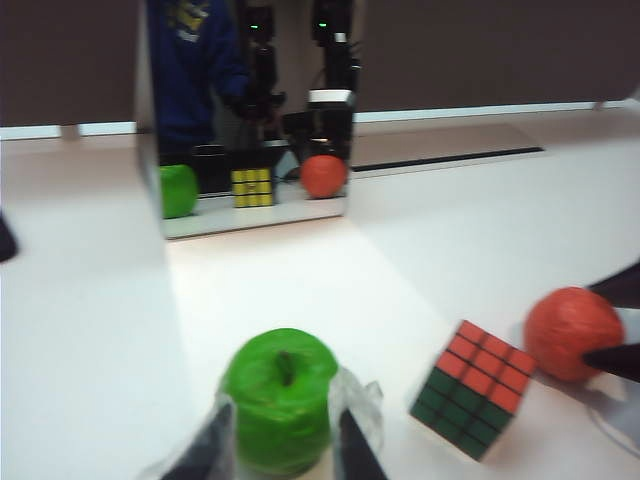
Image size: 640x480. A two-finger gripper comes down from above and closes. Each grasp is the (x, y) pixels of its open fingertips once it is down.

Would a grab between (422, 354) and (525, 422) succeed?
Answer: Yes

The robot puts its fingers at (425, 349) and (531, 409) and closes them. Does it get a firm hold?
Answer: Yes

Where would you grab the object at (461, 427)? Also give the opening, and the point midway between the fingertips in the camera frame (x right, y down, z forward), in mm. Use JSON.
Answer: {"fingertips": [[422, 357], [523, 422]], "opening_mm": 78, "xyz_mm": [101, 105, 323]}

